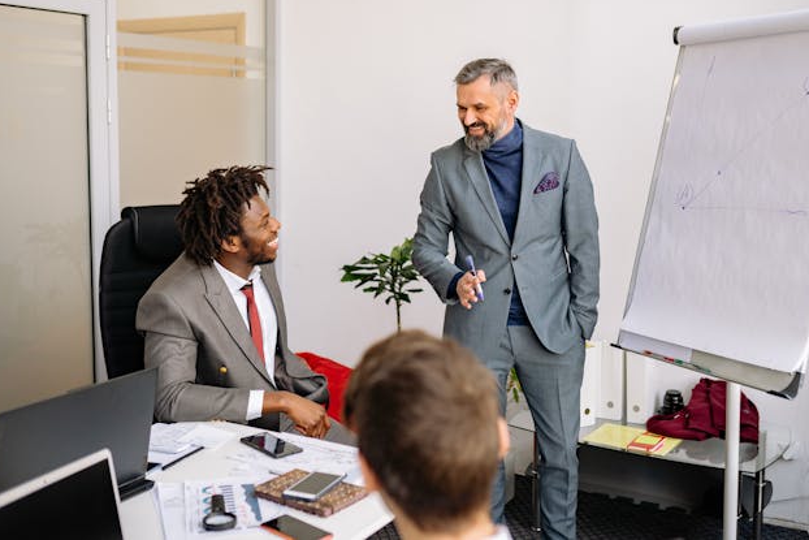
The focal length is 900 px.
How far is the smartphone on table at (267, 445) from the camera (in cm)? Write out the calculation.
Endpoints: (240, 439), (302, 450)
Actual size ≈ 14.0 cm
Apparent size = √((302 - 240)² + (450 - 439)²) = 63 px
Distance from the camera = focal length · actual size / apparent size = 900 · 14.0 / 63 = 200.0 cm
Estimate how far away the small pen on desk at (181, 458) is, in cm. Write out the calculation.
Endpoints: (161, 468), (201, 446)
Actual size ≈ 10.1 cm
Apparent size = √((201 - 161)² + (468 - 446)²) = 46 px
Distance from the camera = focal length · actual size / apparent size = 900 · 10.1 / 46 = 197.6 cm
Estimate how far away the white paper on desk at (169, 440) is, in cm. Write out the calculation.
Endpoints: (148, 447), (196, 447)
Actual size ≈ 11.1 cm
Apparent size = 196 - 148 = 48 px
Distance from the camera = focal length · actual size / apparent size = 900 · 11.1 / 48 = 208.1 cm
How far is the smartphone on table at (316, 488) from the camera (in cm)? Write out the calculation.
Endpoints: (283, 495), (343, 477)
Actual size ≈ 12.3 cm
Apparent size = √((343 - 283)² + (495 - 477)²) = 63 px
Distance from the camera = focal length · actual size / apparent size = 900 · 12.3 / 63 = 175.7 cm
